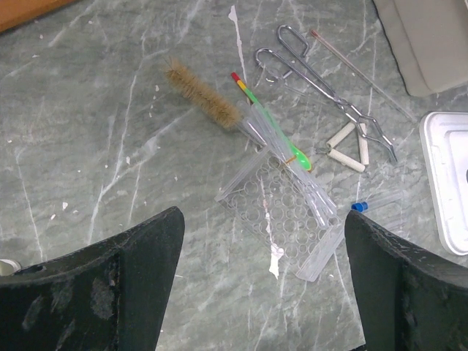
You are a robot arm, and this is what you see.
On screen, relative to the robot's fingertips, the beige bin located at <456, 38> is higher.
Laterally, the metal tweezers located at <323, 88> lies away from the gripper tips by 2.6 inches to the right.
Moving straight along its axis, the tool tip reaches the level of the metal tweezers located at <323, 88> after 10.8 inches.
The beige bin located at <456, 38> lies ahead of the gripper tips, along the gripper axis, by 11.1 inches.
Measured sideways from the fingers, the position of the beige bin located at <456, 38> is 8.5 inches to the right.
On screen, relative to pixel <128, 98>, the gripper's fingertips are lower.
